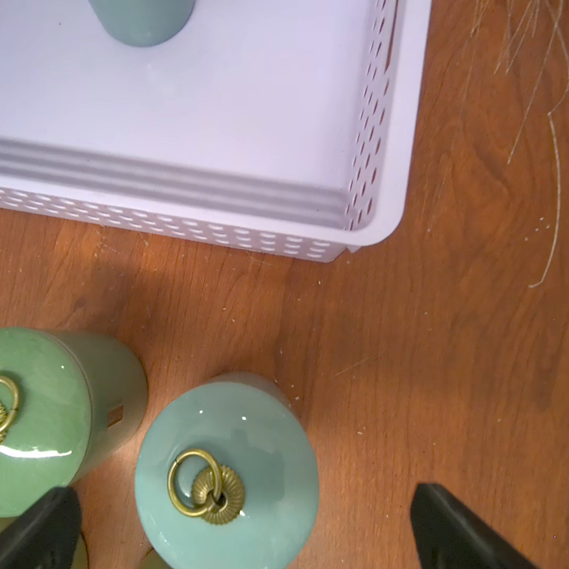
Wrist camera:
(1) Still short of the blue jar at (227, 483) after the jaws advance 1 centimetre straight ahead?
(1) No (2) Yes
Solution: (2)
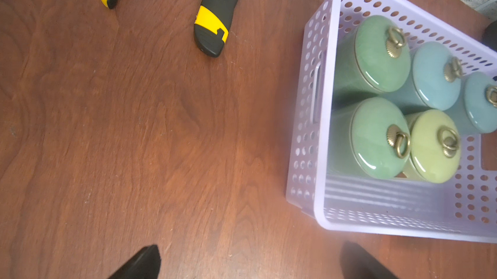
(2) Still short of the lavender perforated basket at (416, 233) after the jaws advance 18 centimetres straight ahead?
(1) No (2) Yes
Solution: (1)
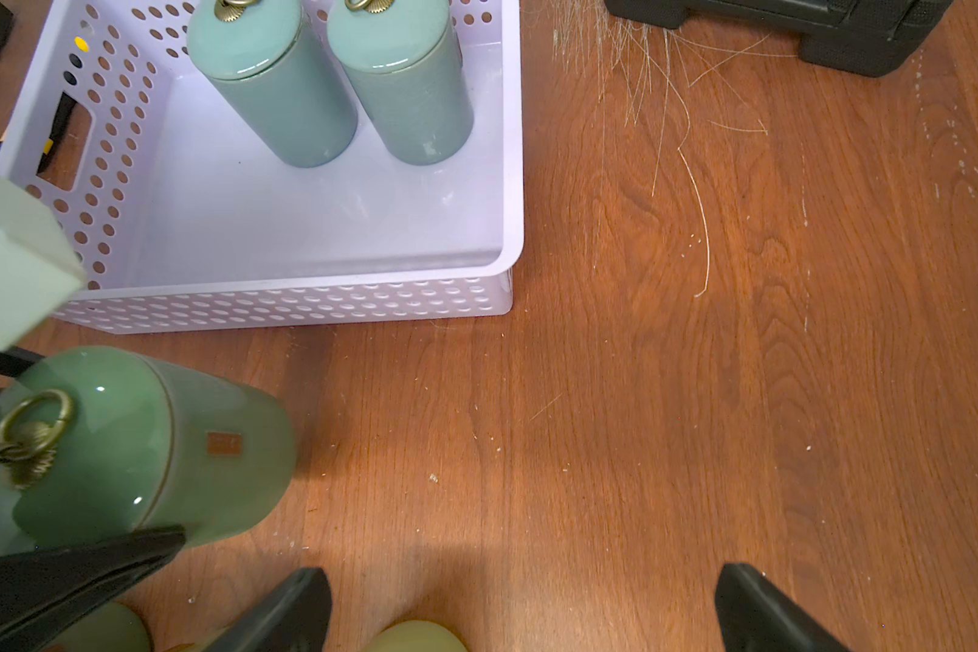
(3) Still short of the green tea canister after the jaws advance 8 centimetres straight ahead?
(1) No (2) Yes
Solution: (1)
